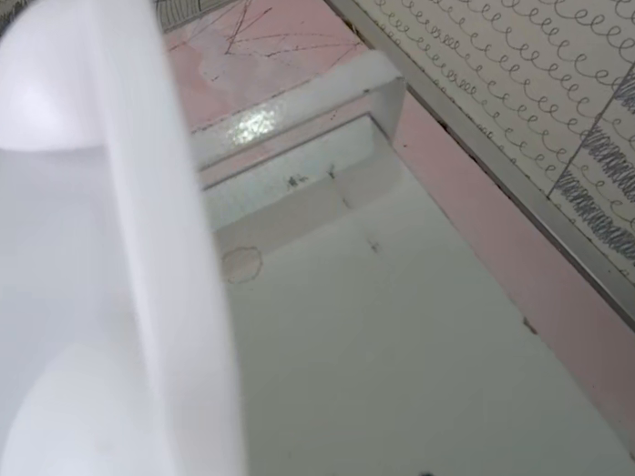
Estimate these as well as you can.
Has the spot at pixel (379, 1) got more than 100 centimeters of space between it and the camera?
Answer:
no
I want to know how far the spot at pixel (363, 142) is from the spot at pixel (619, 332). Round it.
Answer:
42 centimeters
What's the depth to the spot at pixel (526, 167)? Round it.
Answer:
61 centimeters
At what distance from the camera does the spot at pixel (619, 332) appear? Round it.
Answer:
54 centimeters
